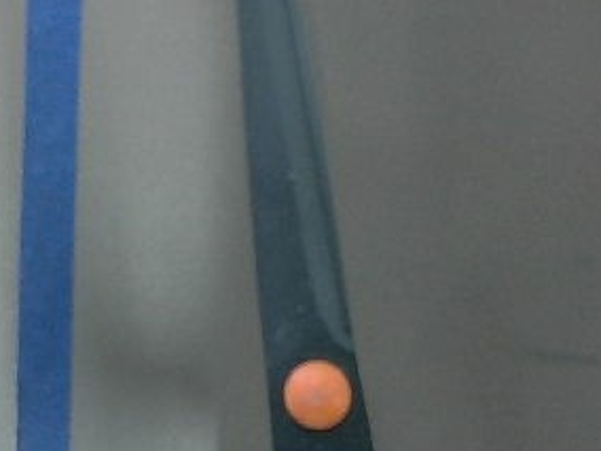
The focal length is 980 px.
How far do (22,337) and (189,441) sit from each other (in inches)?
1.45

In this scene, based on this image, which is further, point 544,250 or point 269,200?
point 544,250

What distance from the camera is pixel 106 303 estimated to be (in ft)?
0.60

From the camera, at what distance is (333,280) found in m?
0.15

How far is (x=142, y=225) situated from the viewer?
181 mm

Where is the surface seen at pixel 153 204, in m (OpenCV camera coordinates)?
(-0.027, -0.004, 0.181)

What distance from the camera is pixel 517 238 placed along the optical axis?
0.599 ft

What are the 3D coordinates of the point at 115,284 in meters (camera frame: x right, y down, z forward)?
(-0.035, 0.011, 0.182)

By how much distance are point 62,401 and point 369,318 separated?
2.34 inches

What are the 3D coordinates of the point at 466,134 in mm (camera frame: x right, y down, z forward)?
(30, -17, 181)

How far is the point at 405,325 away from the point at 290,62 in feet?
0.18

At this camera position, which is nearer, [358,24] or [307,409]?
[307,409]

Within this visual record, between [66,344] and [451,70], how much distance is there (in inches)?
3.45

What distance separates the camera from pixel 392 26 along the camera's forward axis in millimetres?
179

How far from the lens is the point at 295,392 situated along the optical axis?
149 millimetres

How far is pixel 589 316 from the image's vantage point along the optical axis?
0.603 ft

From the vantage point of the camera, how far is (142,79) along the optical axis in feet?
0.59

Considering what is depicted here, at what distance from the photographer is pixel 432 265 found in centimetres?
18.3

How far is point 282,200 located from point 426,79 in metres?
0.04

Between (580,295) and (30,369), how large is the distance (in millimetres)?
103
